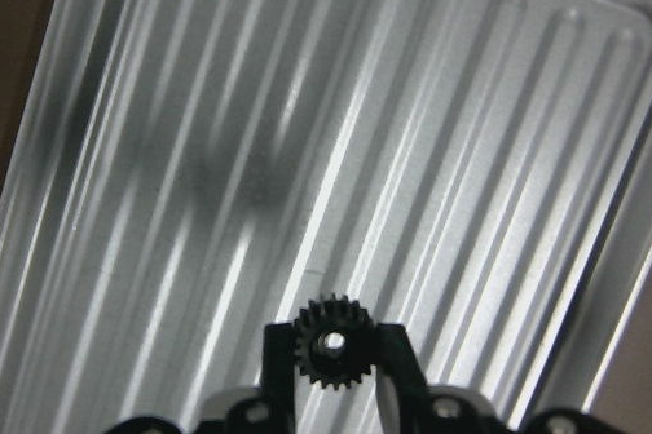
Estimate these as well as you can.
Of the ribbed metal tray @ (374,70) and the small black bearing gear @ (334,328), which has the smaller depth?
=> The small black bearing gear.
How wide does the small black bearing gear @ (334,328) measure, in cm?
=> Roughly 1.9 cm.
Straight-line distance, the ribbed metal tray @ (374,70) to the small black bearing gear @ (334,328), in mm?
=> Roughly 84 mm.
